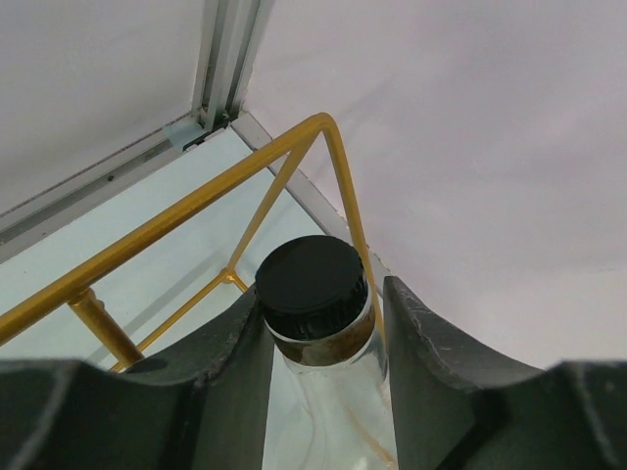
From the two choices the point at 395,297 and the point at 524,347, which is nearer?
the point at 395,297

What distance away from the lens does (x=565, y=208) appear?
21.8 centimetres

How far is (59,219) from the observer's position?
32.6cm

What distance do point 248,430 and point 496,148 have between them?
20.4 centimetres

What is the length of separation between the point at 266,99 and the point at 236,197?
0.09 metres

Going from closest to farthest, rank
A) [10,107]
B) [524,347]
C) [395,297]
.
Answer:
[395,297]
[10,107]
[524,347]

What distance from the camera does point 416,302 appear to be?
116mm

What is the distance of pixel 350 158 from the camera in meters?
0.32

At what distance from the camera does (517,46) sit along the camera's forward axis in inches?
7.38

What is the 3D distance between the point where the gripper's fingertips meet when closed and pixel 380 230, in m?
0.21

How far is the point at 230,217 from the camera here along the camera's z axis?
0.33m

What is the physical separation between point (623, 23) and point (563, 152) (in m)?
0.06

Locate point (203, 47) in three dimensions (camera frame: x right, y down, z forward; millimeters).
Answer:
(-79, -136, 309)

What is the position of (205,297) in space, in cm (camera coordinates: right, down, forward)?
(-7.6, 4.4, 30.5)

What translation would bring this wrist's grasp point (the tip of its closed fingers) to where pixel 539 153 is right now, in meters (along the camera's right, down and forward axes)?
(0.110, -0.060, 0.061)

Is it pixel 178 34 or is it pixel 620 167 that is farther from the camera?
pixel 178 34

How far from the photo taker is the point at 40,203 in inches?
13.09

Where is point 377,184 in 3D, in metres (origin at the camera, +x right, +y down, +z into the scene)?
(0.049, -0.038, 0.317)

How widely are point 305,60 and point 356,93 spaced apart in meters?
0.05

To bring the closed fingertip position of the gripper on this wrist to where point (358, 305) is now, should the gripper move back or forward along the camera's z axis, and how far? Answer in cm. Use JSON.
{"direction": "back", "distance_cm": 4.6}

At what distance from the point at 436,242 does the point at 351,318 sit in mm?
220

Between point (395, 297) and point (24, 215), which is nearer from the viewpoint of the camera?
point (395, 297)

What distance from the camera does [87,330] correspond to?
27.5 centimetres

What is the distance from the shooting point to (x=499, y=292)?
0.952ft

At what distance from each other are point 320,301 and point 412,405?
0.03 m

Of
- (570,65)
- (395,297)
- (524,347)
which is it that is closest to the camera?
(395,297)

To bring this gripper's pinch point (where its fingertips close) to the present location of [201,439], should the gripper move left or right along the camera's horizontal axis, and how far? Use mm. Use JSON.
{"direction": "left", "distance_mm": 22}
